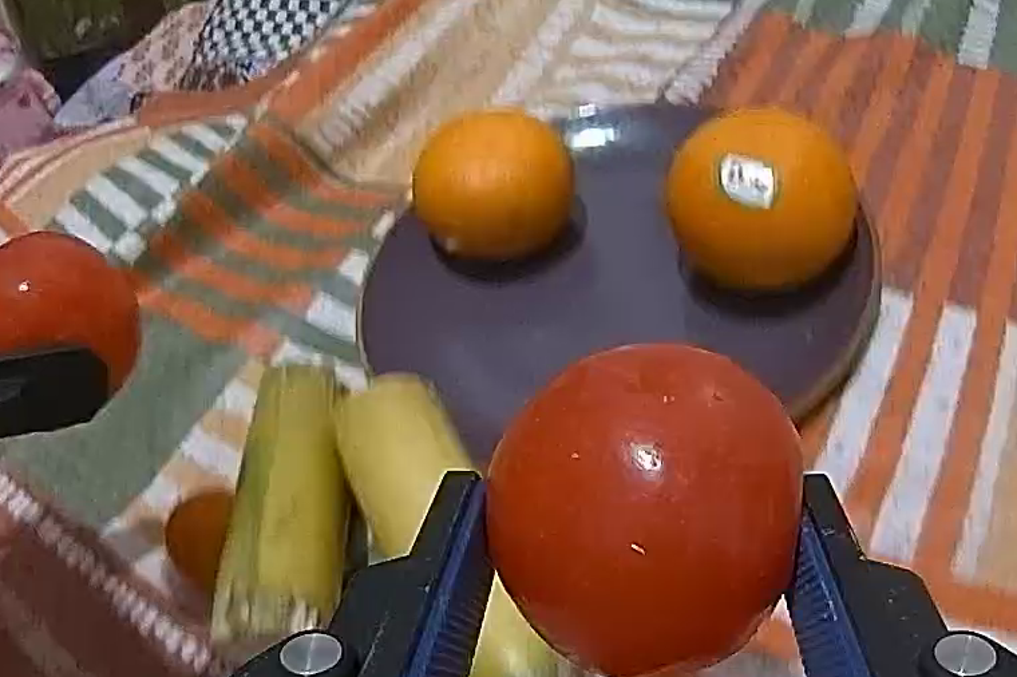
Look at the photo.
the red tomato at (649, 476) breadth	0.040 m
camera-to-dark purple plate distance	0.307 m
